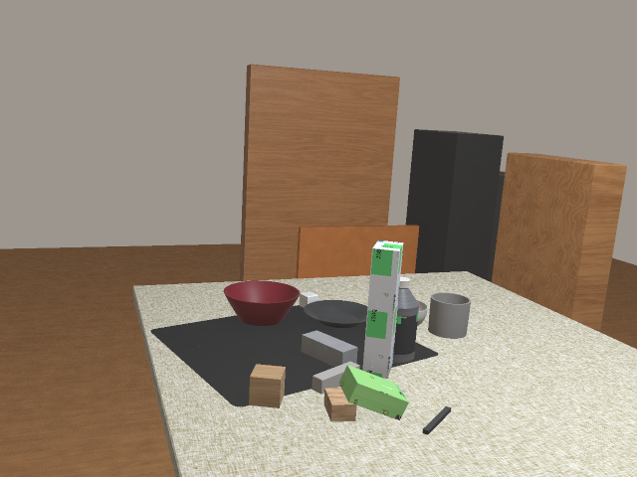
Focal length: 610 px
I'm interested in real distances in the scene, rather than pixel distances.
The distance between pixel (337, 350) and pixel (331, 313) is 27.8 centimeters.
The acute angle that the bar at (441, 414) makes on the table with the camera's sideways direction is 57°.
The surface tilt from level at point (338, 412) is 90°.
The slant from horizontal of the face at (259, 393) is 90°.
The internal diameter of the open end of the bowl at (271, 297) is 15.1 centimeters.
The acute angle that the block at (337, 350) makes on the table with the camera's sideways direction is 45°.
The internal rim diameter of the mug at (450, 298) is 7.4 centimeters.
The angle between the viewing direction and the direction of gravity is 78°.
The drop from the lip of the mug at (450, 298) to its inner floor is 6.6 centimeters.
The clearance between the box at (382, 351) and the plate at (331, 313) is 13.1 centimeters.
